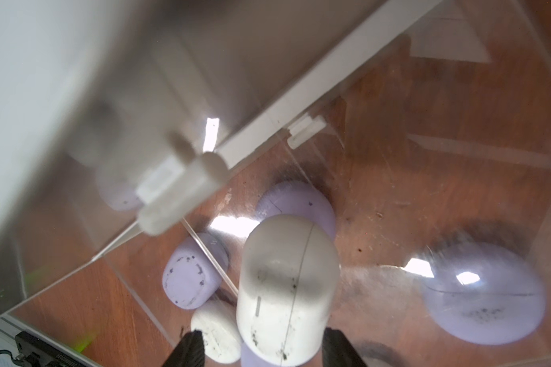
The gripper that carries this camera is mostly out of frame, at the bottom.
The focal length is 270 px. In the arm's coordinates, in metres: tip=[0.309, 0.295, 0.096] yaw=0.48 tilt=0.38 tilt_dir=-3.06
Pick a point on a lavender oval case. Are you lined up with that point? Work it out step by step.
Lavender oval case: pixel (483, 293)
Spot straight below the gripper: (279, 316)
Offset right in the image ≈ 0.085 m
Offset up in the image ≈ -0.004 m
Image right, in the arm's axes = (cos(yaw), sin(yaw)) = (cos(0.48), sin(0.48)) = (0.887, 0.462)
Image up, in the arm's axes = (-sin(yaw), cos(yaw)) = (-0.462, 0.887)
Move = offset right × image right + offset up × image up = 0.085 × (0.887, 0.462) + (-0.004) × (-0.462, 0.887) = (0.077, 0.036) m
Goal = tip + move = (0.309, 0.295) + (0.077, 0.036) = (0.386, 0.331) m
Length of the move = √(0.077² + 0.036²) = 0.085 m
Lined up (within 0.02 m)? 0.085 ≥ 0.02, so no
